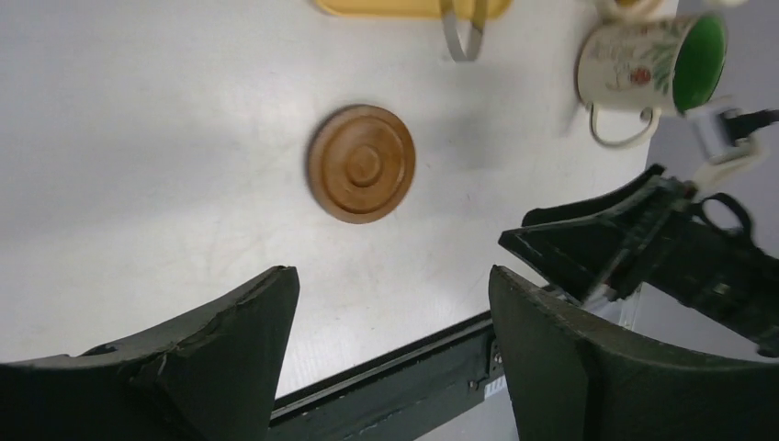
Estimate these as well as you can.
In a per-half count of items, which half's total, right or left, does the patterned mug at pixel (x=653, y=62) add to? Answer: Right.
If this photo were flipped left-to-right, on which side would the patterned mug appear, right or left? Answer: Left.
